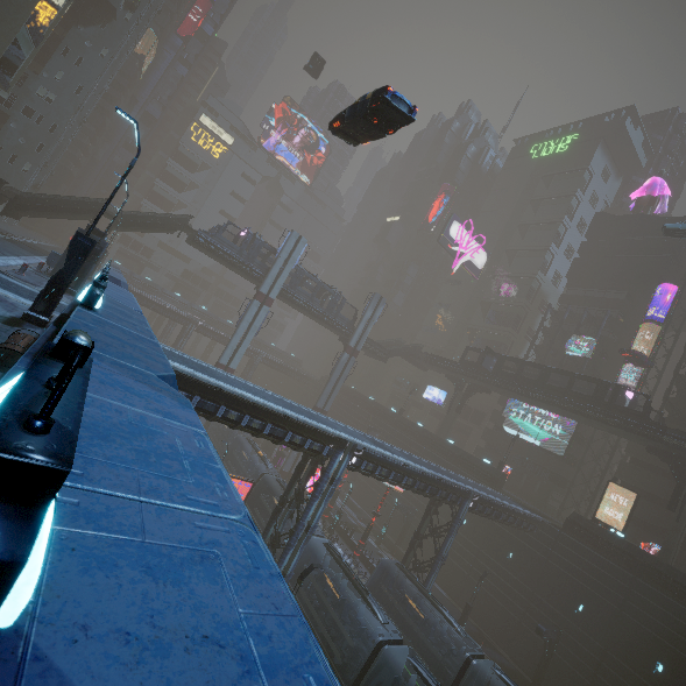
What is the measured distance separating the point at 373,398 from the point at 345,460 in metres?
43.2

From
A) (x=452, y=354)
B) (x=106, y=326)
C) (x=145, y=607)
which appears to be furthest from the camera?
(x=452, y=354)

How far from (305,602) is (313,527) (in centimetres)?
599

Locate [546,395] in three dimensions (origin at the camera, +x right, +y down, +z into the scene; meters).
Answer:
(22.88, 5.84, 41.87)

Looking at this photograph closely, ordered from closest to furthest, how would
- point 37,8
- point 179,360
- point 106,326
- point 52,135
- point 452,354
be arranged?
point 106,326, point 179,360, point 37,8, point 52,135, point 452,354

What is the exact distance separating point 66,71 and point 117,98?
28.9 m

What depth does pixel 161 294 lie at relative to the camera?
241 ft

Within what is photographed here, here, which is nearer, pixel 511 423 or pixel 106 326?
pixel 106 326

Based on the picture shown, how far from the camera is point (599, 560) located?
32.3 metres

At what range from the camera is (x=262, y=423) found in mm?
19125

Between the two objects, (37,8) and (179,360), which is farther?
(37,8)

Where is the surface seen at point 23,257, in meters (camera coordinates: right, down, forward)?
(-21.18, -5.67, 24.71)

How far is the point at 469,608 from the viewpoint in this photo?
33698 mm

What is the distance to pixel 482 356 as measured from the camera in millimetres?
50631

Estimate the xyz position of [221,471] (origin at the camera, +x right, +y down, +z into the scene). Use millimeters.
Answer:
(-770, 812, 2398)

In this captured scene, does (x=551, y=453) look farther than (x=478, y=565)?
Yes

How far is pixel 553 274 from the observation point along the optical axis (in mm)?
70338

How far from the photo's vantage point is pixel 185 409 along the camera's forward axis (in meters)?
3.27

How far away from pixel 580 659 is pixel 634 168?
84.8 meters

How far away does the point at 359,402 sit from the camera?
65.0 metres

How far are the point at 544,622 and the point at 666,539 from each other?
12601 millimetres

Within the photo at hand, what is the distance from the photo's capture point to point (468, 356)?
2772 inches

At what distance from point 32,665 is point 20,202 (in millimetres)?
42191
